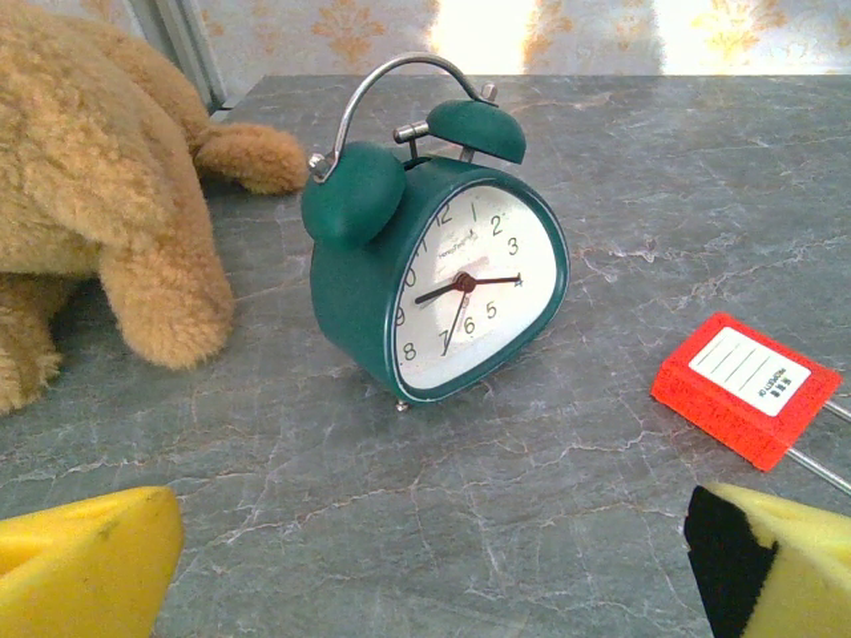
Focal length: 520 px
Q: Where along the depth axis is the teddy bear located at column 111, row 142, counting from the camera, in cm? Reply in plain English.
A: From the lens, the teddy bear located at column 111, row 142 is about 17.4cm away.
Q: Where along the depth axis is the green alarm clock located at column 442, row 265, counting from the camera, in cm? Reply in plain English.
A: From the lens, the green alarm clock located at column 442, row 265 is about 17.6cm away.
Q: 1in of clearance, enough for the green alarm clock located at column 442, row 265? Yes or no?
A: No
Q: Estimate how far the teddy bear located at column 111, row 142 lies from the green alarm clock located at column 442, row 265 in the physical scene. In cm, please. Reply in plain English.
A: The actual distance between the green alarm clock located at column 442, row 265 and the teddy bear located at column 111, row 142 is close to 11.9cm.
